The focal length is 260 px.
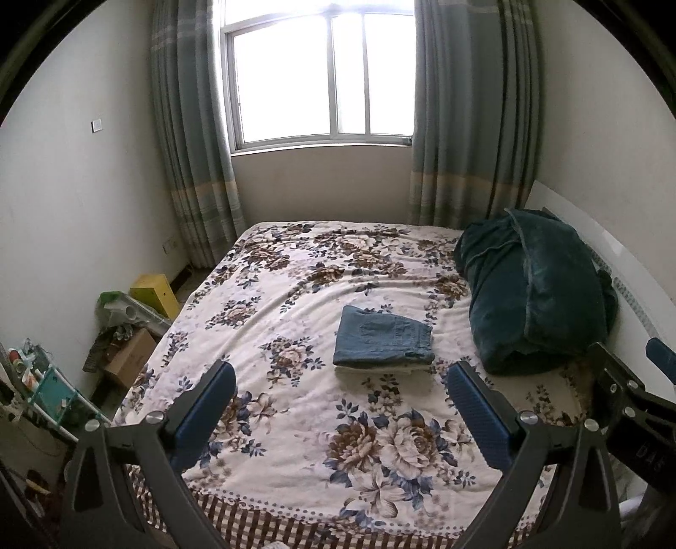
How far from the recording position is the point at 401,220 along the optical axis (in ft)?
6.505

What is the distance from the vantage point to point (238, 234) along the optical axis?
7.072ft

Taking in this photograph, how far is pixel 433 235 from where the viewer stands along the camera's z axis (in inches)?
64.88

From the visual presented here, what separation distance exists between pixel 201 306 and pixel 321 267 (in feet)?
2.208

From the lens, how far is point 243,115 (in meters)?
1.876

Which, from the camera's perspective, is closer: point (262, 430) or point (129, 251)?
point (262, 430)

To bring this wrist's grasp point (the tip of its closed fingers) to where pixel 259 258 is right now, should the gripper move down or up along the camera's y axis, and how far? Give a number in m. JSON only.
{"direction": "up", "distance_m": 0.198}

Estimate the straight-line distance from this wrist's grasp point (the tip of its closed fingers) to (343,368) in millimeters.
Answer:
819

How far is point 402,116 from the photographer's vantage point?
1.719 m

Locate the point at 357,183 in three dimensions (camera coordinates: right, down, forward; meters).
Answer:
(0.142, -0.765, 1.868)

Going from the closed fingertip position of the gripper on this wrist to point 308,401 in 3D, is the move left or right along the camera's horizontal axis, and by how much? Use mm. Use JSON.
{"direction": "left", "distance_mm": 99}

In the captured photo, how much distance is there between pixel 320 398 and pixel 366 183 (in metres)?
1.572

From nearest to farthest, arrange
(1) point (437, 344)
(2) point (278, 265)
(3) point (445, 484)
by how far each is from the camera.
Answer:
(3) point (445, 484) → (1) point (437, 344) → (2) point (278, 265)

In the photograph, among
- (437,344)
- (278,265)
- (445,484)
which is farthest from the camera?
(278,265)

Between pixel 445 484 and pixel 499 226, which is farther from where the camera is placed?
pixel 499 226

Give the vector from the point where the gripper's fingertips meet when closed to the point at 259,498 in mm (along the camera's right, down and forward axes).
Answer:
(-226, 574, 403)

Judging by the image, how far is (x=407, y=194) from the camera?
1.858 m

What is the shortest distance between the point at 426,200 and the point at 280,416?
169.8 centimetres

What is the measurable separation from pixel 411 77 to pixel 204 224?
2.154 metres

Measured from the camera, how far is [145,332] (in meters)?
1.420

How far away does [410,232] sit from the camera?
1679 millimetres

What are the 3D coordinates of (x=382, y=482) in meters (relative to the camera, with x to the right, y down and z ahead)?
(0.129, 0.580, 0.600)

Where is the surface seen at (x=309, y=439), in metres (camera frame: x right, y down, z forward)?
(-0.091, 0.472, 0.699)

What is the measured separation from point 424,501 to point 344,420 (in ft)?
1.240

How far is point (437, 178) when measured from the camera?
1.687 meters

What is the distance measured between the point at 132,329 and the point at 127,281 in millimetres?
503
